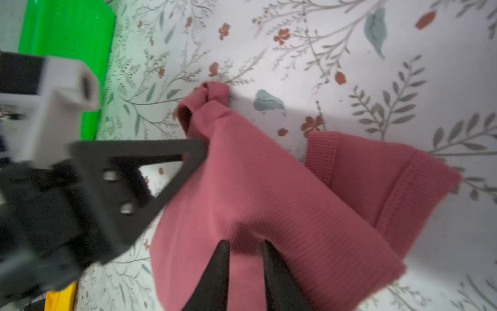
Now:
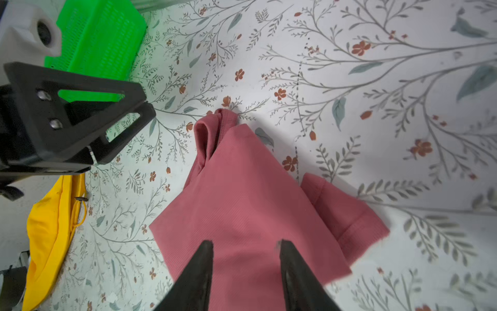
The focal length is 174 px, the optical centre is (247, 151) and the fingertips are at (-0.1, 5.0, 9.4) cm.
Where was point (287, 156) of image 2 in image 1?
[306, 117]
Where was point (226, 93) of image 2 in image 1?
[212, 59]
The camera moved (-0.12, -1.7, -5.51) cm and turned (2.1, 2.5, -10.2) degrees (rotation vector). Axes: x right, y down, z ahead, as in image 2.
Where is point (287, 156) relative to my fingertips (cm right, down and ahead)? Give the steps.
In image 1: (306, 117)
Lens distortion: small, but non-square pixels can throw off triangulation
Estimated depth ~ 19.3 cm
Right of the camera = (x - centre x) * depth / focal length = (287 - 247) * 19.3 / 174 = 4.4 cm
Down from the camera = (y - centre y) * depth / focal length = (156 - 151) * 19.3 / 174 = 0.6 cm
Offset = (right, down, depth) - fingertips = (4.4, 0.6, 19.3) - (-0.1, 5.0, 9.4) = (4.5, -4.4, 9.9) cm
Between the fingers? no
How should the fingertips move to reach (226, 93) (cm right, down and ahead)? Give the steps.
In image 1: (212, 59)
Lens distortion: small
Without the rotation = (212, 59) rotated by (-2.1, -2.5, 10.2) degrees = (221, 61)
Shift in y = 61 - 93 = -32 px
Pixels from centre = 61 - 151 = -90 px
Depth = (focal length * move down - pixels from centre * move ahead) / shift = (174 * (-1.7) - (-90) * (-5.51)) / (-32) = (-295.8 - 495.9) / (-32) = -791.7 / (-32) = 24.7 cm
Right of the camera ~ -2.9 cm
Down from the camera ~ -7.7 cm
Offset = (right, down, depth) - fingertips = (-2.9, -7.7, 24.7) - (-0.1, 5.0, 9.4) = (-2.8, -12.7, 15.3) cm
Between the fingers? no
